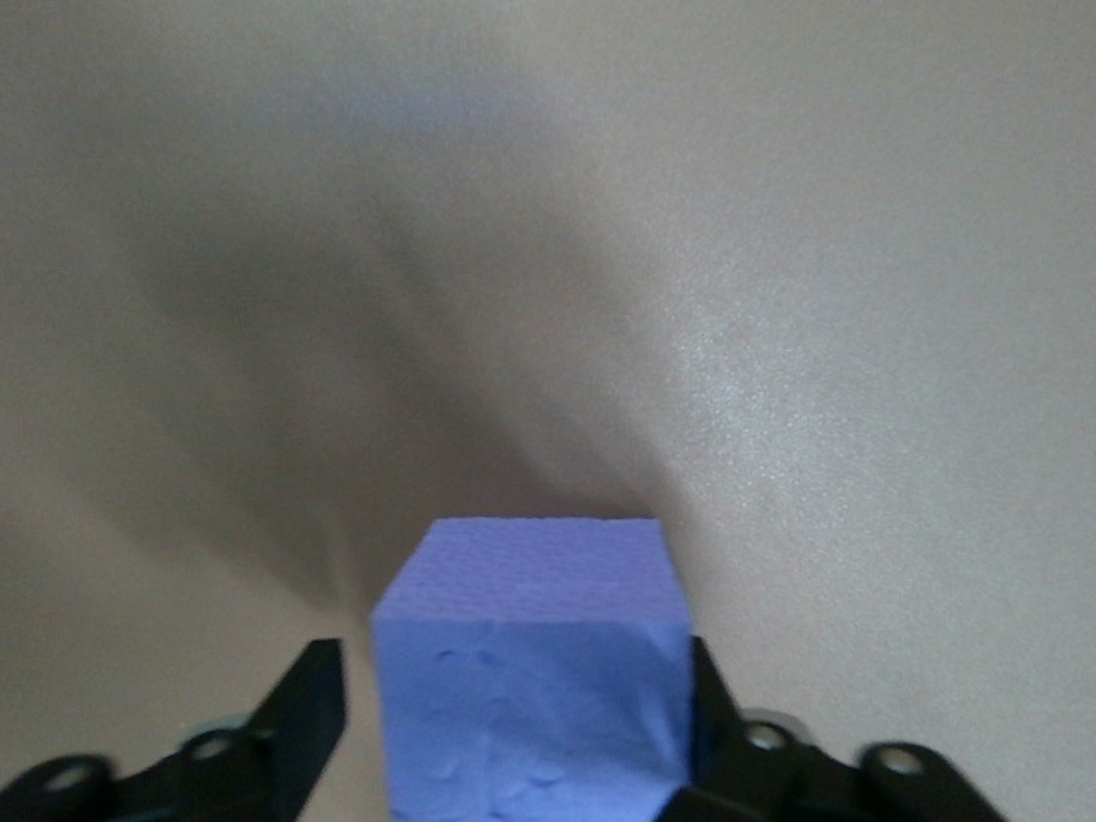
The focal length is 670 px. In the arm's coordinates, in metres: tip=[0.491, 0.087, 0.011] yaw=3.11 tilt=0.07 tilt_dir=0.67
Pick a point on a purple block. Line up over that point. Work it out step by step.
Purple block: pixel (531, 685)
Where the gripper would land: (508, 655)
Error right in the image ≈ 0.009 m
Error up in the image ≈ 0.019 m, ignoring height (the point only appears below the landing spot because of the viewpoint)
Image right, in the arm's axes = (cos(yaw), sin(yaw)) = (cos(3.11), sin(3.11)) = (-1.000, 0.032)
Image up, in the arm's axes = (-sin(yaw), cos(yaw)) = (-0.032, -1.000)
Move = error right · image right + error up · image up = 0.009 · (-1.000, 0.032) + 0.019 · (-0.032, -1.000) = (-0.010, -0.019) m
New position = tip + move = (0.491, 0.087) + (-0.010, -0.019) = (0.481, 0.068) m
Distance to move = √((-0.010)² + (-0.019)²) = 0.021 m
Lined up already (within 0.02 m)? 0.021 ≥ 0.02, so no
